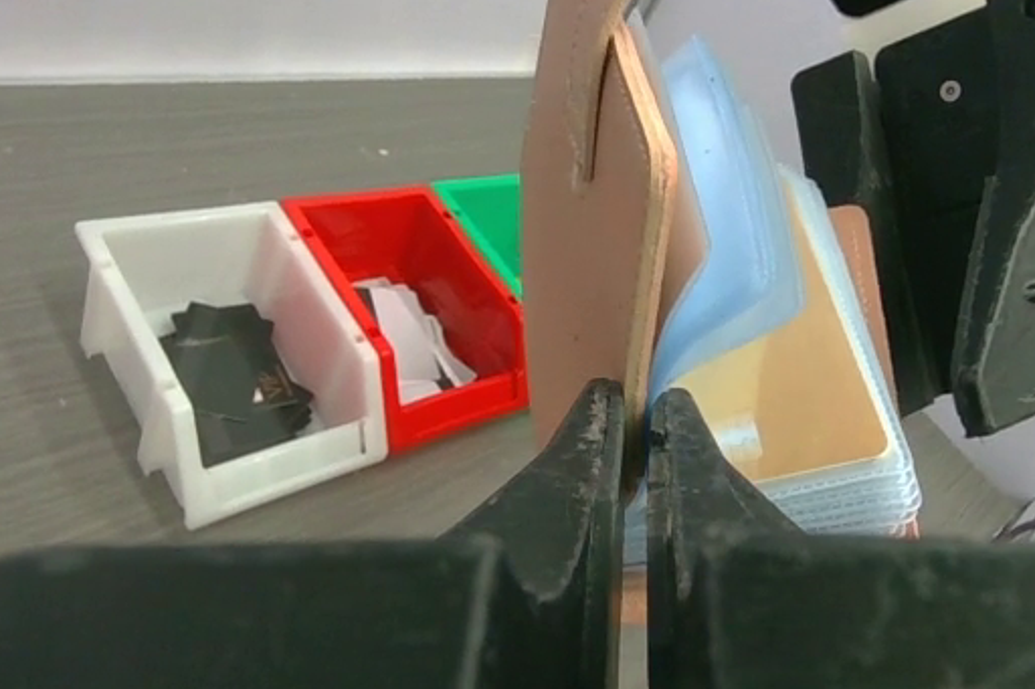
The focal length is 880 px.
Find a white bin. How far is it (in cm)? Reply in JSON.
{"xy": [219, 255], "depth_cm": 55.9}
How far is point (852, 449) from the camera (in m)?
0.149
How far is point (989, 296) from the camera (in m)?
0.173
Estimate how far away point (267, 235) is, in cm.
56.6
